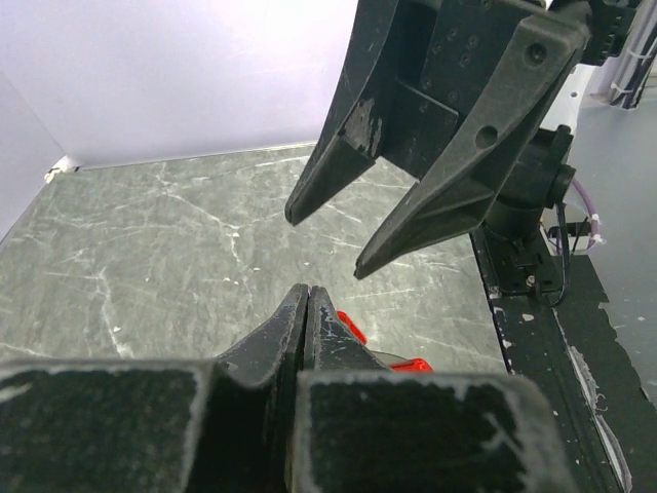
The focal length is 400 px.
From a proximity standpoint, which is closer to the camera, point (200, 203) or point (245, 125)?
point (200, 203)

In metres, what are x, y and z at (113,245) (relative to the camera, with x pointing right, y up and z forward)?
(-0.319, 0.005, 0.596)

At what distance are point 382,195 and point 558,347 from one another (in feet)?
0.976

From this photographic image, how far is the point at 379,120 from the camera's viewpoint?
0.702 ft

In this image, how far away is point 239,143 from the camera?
2.492 feet

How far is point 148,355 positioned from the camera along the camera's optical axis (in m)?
0.466

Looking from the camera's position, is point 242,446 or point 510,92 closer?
point 242,446

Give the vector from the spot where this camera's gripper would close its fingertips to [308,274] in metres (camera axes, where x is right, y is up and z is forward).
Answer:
(-0.025, -0.014, 0.363)

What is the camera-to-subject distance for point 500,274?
18.23 inches

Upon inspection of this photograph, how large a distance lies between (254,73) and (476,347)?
0.537 m

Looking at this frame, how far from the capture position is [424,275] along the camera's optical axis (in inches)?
19.16

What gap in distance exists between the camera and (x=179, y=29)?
60.9 cm

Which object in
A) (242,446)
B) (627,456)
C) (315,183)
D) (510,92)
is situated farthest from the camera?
(627,456)

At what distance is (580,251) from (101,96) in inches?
30.57

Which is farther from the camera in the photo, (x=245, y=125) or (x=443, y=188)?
(x=245, y=125)

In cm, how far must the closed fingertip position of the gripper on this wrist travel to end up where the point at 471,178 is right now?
8.9

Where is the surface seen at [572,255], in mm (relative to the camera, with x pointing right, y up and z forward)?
(289, -7, 471)

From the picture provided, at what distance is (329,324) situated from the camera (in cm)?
10.5

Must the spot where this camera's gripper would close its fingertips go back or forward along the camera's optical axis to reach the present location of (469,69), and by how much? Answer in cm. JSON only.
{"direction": "forward", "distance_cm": 2.8}

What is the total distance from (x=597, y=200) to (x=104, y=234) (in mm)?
709

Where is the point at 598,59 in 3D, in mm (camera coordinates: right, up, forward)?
(179, 125, 261)

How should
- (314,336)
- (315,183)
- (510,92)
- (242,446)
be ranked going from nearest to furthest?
(242,446) → (314,336) → (510,92) → (315,183)

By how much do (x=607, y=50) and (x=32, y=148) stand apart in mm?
857

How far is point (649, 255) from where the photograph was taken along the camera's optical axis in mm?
461

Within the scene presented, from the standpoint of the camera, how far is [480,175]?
18.4 cm

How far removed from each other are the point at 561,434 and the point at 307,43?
23.81 inches

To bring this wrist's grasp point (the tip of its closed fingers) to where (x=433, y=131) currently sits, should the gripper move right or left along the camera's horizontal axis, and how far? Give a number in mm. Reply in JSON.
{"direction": "right", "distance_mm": 53}
